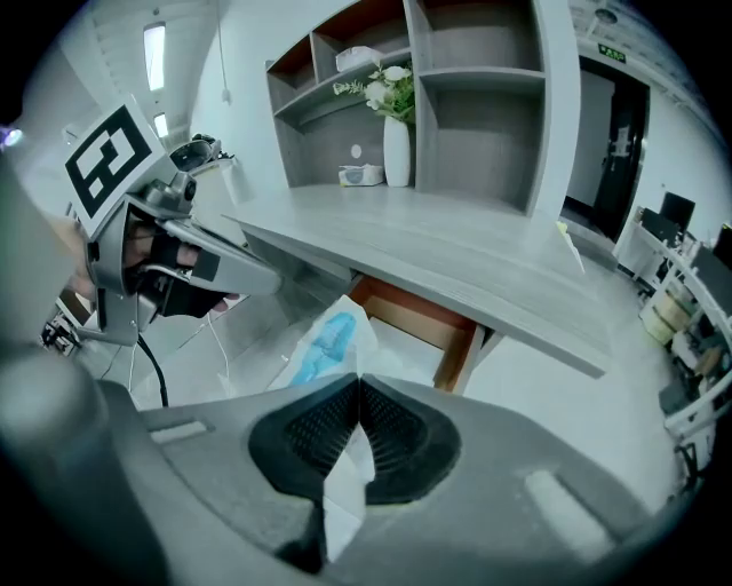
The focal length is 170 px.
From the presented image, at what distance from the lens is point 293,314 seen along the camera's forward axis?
97.7cm

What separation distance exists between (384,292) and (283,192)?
25.08 inches

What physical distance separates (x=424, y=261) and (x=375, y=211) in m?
0.171

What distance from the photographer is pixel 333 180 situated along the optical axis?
2.131ft

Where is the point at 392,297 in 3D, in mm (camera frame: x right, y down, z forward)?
(45, 10, 271)

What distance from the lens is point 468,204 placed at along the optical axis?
0.293 meters

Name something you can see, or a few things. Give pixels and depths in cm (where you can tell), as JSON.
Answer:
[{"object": "worktop", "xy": [458, 258], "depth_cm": 15.4}, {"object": "open drawer", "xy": [423, 313], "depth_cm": 25.4}, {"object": "crumpled packet", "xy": [325, 343]}]

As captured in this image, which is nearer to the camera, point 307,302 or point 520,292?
point 520,292

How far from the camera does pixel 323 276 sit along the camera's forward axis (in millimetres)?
883

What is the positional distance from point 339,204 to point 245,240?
139.4cm

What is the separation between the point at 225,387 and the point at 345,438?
1.059 m

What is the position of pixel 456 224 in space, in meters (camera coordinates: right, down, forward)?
(0.127, -0.091, 0.214)

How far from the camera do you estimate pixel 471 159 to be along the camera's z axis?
1.074 feet

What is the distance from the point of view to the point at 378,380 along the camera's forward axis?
0.310 ft

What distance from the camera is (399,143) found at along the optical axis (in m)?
0.361

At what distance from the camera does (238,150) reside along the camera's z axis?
3.288ft

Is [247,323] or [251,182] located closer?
[247,323]

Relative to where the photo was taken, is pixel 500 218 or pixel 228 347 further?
pixel 228 347
